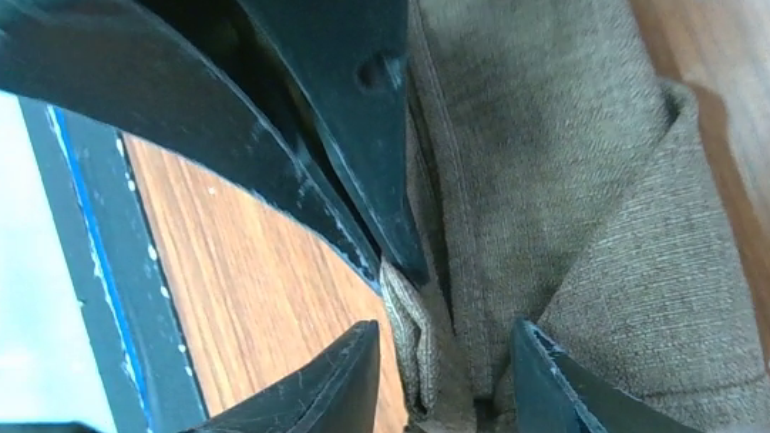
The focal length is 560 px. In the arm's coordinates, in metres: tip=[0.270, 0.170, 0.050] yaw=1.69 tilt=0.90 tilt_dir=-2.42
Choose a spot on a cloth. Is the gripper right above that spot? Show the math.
Cloth: pixel (565, 198)
Going straight down, the gripper lands at: (452, 328)
Gap right in the picture ≈ 0.020 m
Gap up in the picture ≈ 0.035 m
Picture right, in the arm's axes = (cos(yaw), sin(yaw)) = (cos(1.69), sin(1.69)) = (-0.119, 0.993)
Picture up, in the arm's axes = (-sin(yaw), cos(yaw)) = (-0.993, -0.119)
Move = gap right · picture right + gap up · picture up = 0.020 · (-0.119, 0.993) + 0.035 · (-0.993, -0.119) = (-0.037, 0.016) m
New position = tip + move = (0.270, 0.170) + (-0.037, 0.016) = (0.233, 0.186) m
Length of the move = √((-0.037)² + 0.016²) = 0.040 m
Lined up (within 0.02 m)? 0.040 ≥ 0.02, so no
